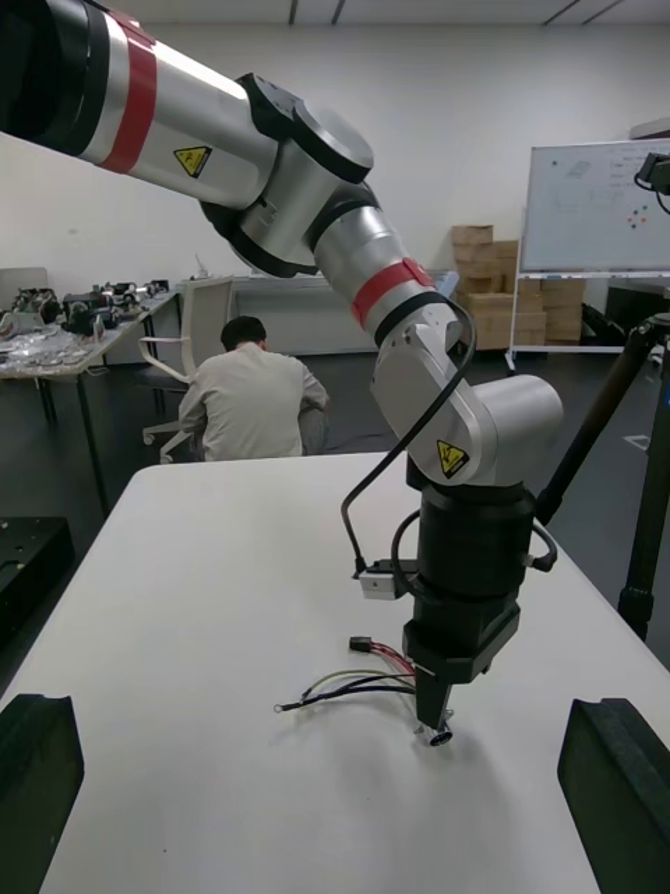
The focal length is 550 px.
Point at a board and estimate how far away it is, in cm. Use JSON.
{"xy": [592, 206], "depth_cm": 413.6}
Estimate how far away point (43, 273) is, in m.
4.213
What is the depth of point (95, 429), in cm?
342.3
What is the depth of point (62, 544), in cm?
200.5
